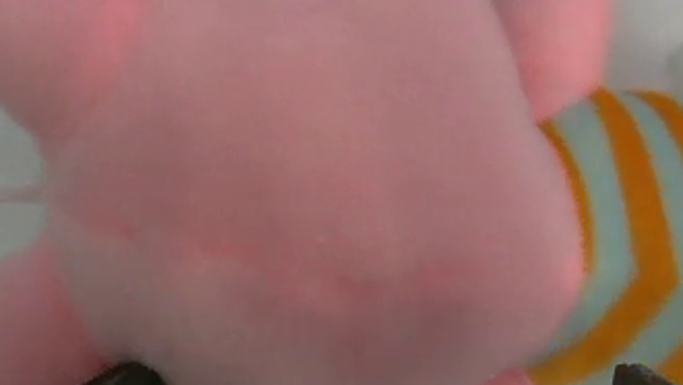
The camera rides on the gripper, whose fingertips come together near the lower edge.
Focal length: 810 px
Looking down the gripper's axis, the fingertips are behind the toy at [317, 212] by 0.006 m.
